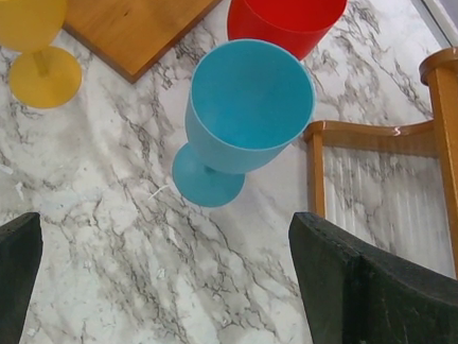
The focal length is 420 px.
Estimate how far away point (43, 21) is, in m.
0.312
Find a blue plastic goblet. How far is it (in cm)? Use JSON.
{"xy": [252, 92], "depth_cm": 32.1}
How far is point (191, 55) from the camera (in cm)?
47.1
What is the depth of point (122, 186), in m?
0.413
